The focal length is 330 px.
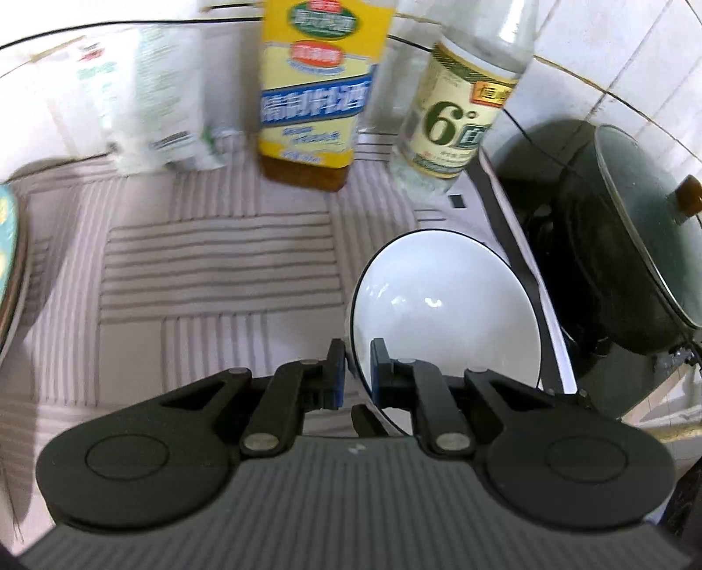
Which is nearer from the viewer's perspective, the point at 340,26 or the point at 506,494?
the point at 506,494

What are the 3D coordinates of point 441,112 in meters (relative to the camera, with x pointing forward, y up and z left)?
(0.203, 0.113, -0.058)

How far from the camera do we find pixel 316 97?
0.592 ft

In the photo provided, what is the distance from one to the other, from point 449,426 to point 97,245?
272 mm

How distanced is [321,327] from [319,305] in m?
0.016

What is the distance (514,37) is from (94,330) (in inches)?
13.62

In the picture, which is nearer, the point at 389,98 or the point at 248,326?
the point at 248,326

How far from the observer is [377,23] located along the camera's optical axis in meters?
0.136

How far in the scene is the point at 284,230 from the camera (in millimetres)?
240

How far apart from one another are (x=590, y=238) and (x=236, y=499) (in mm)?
320

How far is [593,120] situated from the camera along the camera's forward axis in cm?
32.4

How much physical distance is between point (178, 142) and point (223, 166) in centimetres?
5.2

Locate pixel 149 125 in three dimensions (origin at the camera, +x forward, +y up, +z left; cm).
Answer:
(18.4, 10.8, 15.0)

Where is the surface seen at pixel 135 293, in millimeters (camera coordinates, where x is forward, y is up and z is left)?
(195, -14, 159)

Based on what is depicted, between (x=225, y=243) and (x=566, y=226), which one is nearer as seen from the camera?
(x=225, y=243)

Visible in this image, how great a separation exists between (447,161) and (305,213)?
4.68 inches

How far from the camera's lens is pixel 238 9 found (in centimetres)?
16.7

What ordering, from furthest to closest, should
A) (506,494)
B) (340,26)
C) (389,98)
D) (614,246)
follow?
(389,98), (614,246), (340,26), (506,494)

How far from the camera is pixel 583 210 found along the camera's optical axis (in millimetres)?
253

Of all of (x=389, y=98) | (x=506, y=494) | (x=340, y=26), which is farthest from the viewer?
(x=389, y=98)

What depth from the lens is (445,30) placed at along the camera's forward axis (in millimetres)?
165

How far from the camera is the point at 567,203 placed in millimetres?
278

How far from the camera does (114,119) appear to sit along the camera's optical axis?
0.169 metres
